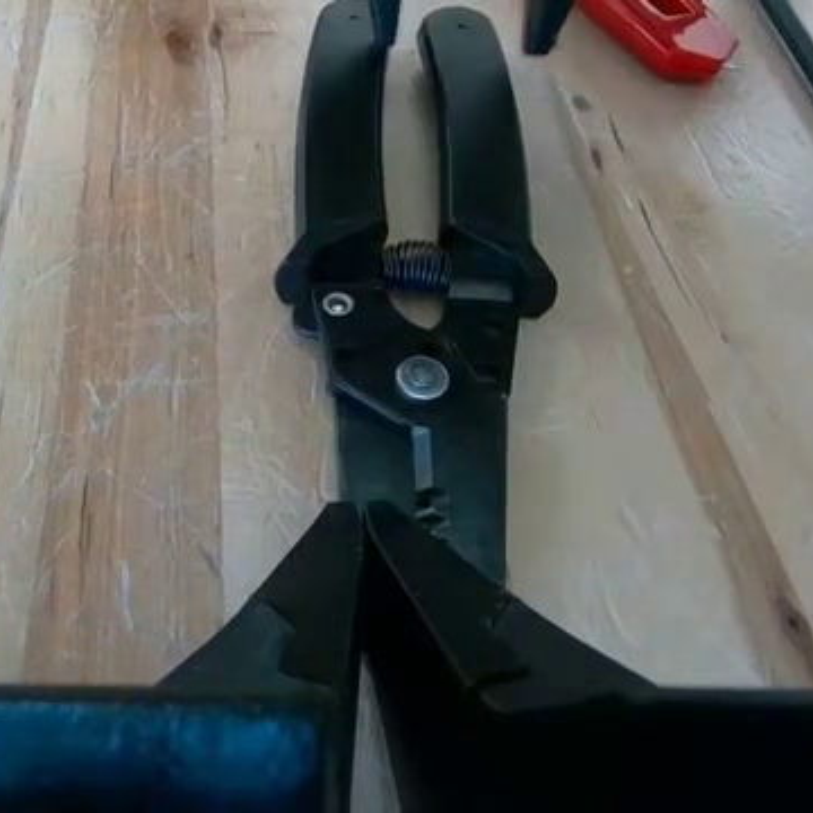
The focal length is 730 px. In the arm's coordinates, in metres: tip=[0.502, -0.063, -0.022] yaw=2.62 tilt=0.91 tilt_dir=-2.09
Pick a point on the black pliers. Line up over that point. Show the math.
Black pliers: at (473, 339)
Spot straight below the gripper: (358, 591)
Offset right in the image: about 0.023 m
Offset up in the image: about 0.046 m
Image right, in the arm's axes = (cos(yaw), sin(yaw)) = (cos(2.62), sin(2.62)) = (-0.867, 0.498)
Image up, in the arm's axes = (-sin(yaw), cos(yaw)) = (-0.498, -0.867)
Move = offset right * image right + offset up * image up = 0.023 * (-0.867, 0.498) + 0.046 * (-0.498, -0.867) = (-0.043, -0.028) m
New position = tip + move = (0.502, -0.063) + (-0.043, -0.028) = (0.459, -0.091) m
Length of the move = sqrt((-0.043)^2 + (-0.028)^2) = 0.051 m
Lined up before the move (within 0.02 m)? 0.051 >= 0.02, so no
